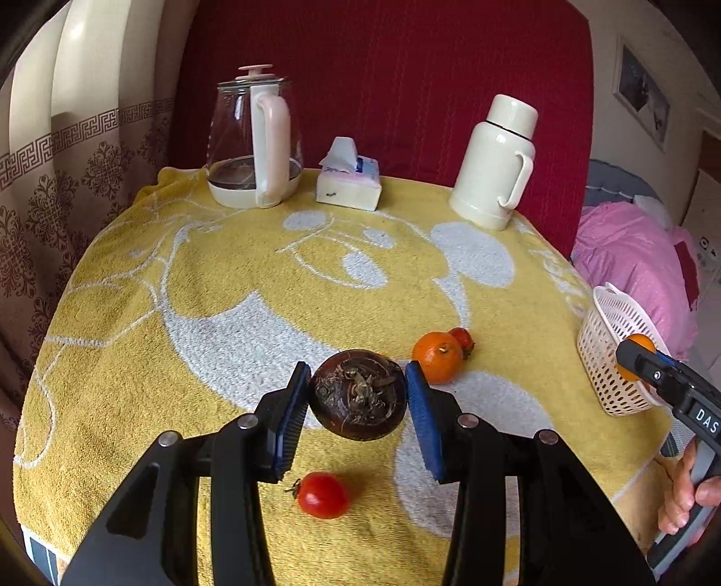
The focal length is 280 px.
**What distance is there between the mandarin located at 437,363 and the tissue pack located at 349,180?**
Straight line: 28.9 centimeters.

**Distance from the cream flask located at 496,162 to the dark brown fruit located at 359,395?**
That's roughly 43.8 centimeters.

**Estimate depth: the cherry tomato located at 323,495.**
The depth is 11.4 centimeters.

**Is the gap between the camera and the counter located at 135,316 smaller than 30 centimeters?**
yes

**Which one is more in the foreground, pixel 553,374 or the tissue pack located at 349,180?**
Closer: pixel 553,374

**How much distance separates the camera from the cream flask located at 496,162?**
Approximately 37.5 centimeters.

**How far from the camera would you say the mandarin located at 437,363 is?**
It's roughly 18.6 centimeters from the lens.

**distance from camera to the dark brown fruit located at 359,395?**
Maybe 10.2 centimeters.

